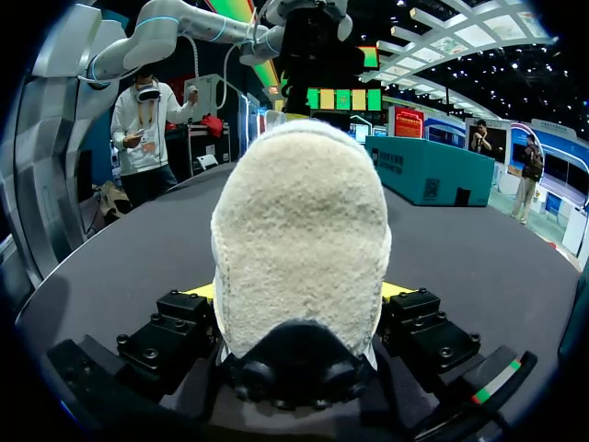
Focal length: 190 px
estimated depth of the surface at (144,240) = 0.2 m
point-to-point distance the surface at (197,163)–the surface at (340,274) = 2.2 m
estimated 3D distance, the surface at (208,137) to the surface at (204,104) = 2.9 m
